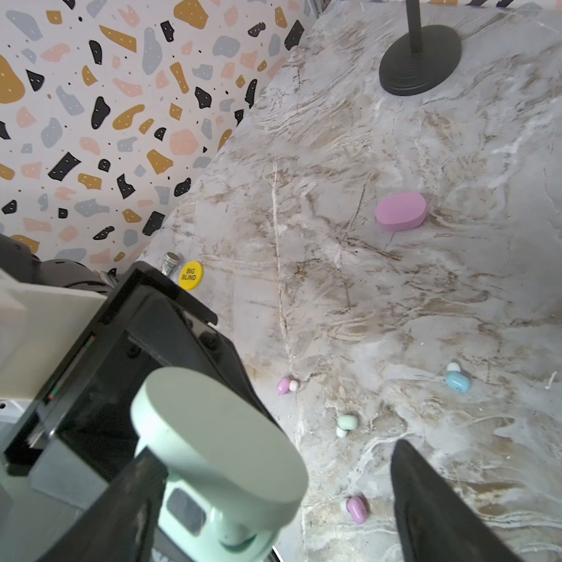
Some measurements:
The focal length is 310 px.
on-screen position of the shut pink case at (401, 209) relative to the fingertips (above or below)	Above
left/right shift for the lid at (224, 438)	Left 1.6 centimeters
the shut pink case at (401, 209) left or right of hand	Right
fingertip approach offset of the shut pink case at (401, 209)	32.3 centimeters
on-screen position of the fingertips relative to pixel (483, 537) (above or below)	Above
